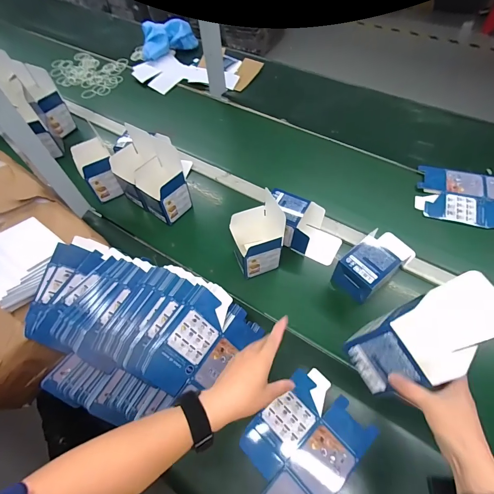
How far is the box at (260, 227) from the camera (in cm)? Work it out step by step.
Edges: (265, 188), (265, 273)
Real size ≈ 17.4 cm
Apparent size = 273 - 188 = 85 px
Focal length ≈ 300 px
Distance = focal length × real size / apparent size = 300 × 17.4 / 85 = 61.4 cm
